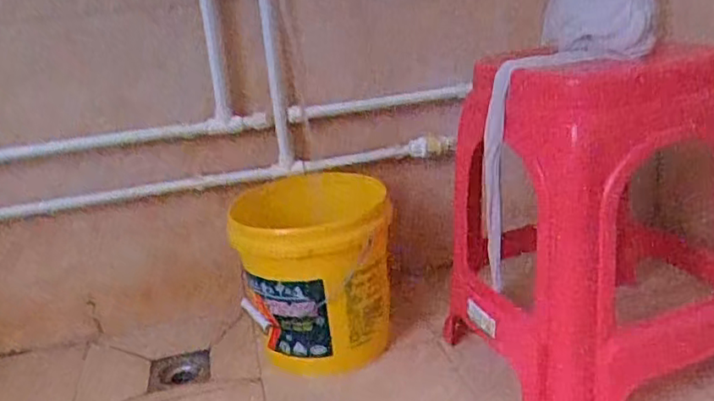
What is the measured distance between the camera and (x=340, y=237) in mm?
967

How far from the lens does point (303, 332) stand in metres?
1.02

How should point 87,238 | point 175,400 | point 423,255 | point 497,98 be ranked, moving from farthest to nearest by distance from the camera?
point 423,255, point 87,238, point 175,400, point 497,98

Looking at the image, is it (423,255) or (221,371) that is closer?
(221,371)

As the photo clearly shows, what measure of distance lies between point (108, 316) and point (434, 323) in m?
0.63

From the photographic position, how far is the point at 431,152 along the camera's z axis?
1263mm

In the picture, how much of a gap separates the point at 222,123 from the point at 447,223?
554 millimetres

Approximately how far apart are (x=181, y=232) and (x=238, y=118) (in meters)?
0.25

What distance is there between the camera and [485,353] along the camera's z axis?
42.00 inches

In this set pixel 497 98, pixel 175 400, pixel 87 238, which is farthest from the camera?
pixel 87 238

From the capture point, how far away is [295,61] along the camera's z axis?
1.10 metres

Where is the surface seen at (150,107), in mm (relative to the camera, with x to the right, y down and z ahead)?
(-369, -167, 1135)

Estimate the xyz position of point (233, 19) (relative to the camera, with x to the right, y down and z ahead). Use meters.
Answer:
(-0.213, -0.310, 1.092)

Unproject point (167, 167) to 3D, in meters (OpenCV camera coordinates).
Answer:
(-0.377, -0.066, 1.263)

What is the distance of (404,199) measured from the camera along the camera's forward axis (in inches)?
53.70

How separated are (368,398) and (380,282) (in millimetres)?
182

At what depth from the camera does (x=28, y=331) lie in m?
1.21

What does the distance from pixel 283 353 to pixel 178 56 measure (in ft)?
1.73

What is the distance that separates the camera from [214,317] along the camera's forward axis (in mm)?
1248

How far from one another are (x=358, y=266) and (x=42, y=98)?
65.1 cm

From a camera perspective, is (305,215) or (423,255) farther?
(423,255)

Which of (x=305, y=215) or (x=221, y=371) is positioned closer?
(x=221, y=371)

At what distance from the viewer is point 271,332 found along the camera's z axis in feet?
3.42
